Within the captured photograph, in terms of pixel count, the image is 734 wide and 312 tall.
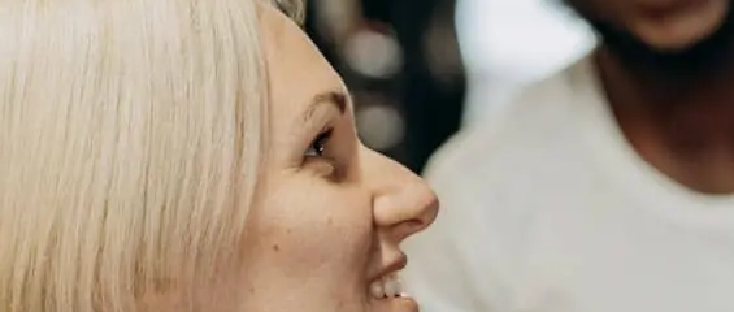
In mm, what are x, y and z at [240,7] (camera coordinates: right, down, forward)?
(-48, -57, 676)

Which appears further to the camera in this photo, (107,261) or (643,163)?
(643,163)

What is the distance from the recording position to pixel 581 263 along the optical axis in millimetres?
982

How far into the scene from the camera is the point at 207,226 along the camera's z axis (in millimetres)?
641

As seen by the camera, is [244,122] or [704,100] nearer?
[244,122]

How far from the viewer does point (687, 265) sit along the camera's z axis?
0.96 m

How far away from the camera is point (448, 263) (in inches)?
39.5

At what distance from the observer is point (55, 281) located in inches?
24.9

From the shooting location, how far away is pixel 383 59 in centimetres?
108

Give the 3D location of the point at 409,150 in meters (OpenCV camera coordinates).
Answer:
(0.03, 0.00, 1.06)

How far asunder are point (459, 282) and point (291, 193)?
361 mm

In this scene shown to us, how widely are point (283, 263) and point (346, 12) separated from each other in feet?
1.42

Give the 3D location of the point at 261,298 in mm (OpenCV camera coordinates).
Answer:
(-39, 54, 657)

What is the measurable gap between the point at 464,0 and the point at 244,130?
16.4 inches

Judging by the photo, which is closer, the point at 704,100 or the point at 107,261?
the point at 107,261

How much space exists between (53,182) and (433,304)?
1.36 ft

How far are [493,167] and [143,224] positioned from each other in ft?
1.37

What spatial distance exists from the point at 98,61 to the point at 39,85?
2 cm

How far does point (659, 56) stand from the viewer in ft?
3.17

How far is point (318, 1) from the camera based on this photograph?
1.06m

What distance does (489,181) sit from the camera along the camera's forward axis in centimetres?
102
